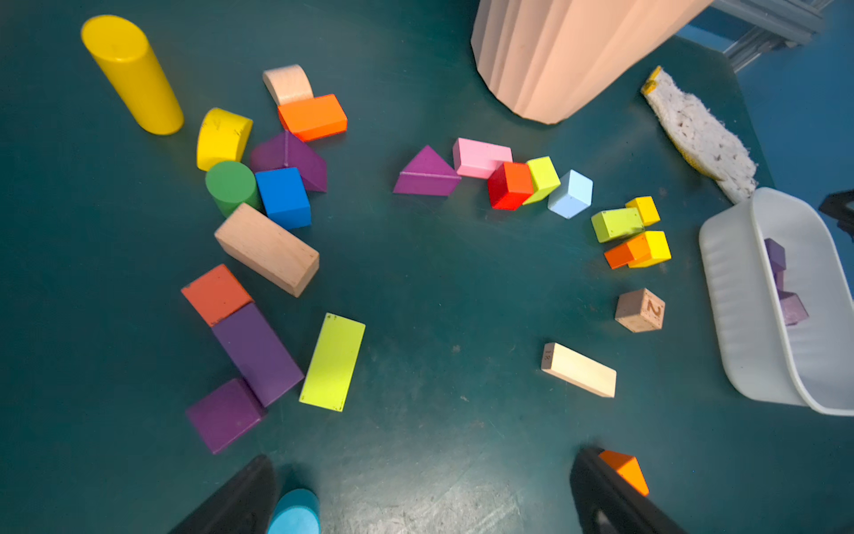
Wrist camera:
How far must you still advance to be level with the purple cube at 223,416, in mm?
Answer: 62
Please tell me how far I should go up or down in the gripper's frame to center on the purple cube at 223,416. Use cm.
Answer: 5.1 down
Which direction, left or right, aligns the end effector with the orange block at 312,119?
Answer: left
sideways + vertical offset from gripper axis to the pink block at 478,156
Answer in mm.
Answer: 57 to the right, 65 up
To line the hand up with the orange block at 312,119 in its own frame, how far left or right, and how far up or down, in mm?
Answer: 89 to the left, 94 up
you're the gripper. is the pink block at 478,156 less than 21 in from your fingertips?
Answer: yes
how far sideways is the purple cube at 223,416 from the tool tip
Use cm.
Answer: 11.4 to the left
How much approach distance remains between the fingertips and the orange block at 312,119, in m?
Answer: 0.217
